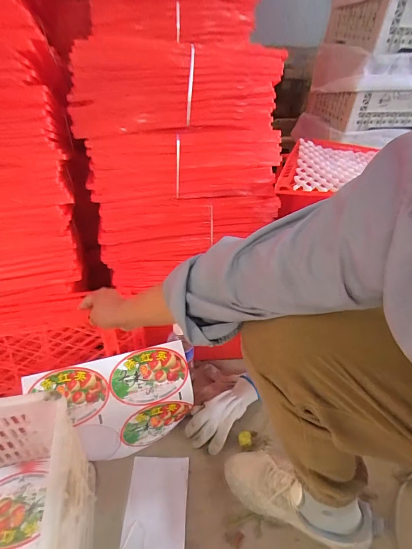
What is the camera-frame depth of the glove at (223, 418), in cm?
74.8
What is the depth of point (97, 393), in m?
0.650
